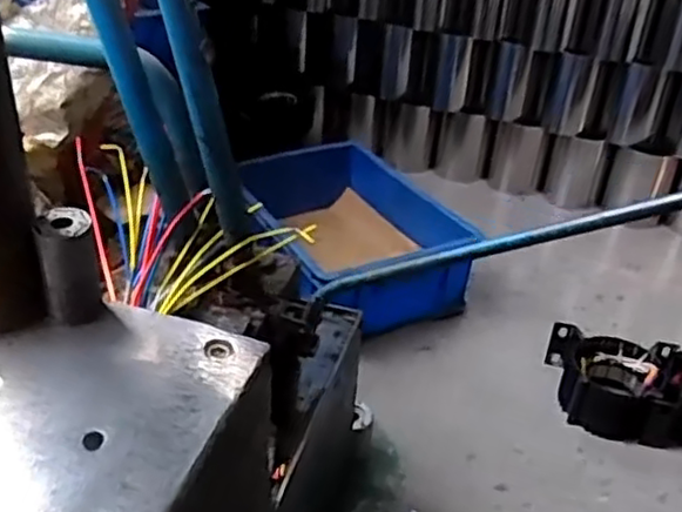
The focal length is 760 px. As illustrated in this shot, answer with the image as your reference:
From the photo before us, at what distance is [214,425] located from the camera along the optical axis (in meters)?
0.441

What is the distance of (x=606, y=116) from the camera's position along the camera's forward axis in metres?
1.558

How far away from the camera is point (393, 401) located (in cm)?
109.2

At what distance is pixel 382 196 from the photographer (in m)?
1.435

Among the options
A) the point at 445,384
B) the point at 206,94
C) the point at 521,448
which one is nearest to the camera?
the point at 206,94

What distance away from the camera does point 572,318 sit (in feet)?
4.372

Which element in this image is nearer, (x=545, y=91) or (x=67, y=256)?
(x=67, y=256)

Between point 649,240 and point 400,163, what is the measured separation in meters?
0.551

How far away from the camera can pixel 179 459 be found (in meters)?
0.420

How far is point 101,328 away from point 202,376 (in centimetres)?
8.7

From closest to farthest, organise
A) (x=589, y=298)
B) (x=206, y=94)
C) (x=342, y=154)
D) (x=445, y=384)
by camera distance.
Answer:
(x=206, y=94), (x=445, y=384), (x=589, y=298), (x=342, y=154)

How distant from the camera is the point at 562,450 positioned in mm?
1053

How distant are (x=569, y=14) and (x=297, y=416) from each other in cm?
106.5

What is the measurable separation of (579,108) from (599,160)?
112 millimetres

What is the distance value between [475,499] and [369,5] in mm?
1068

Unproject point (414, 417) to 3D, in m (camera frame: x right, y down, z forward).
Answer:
(0.103, 0.226, 1.070)

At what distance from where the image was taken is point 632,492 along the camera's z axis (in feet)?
3.263

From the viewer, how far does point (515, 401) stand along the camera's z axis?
1151 millimetres

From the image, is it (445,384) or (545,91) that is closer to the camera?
(445,384)

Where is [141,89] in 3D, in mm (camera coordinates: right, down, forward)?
(-164, -136, 616)

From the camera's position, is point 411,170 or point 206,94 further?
point 411,170

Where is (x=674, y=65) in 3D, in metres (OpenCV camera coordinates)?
(0.607, -0.348, 1.426)

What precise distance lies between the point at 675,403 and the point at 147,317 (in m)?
0.782
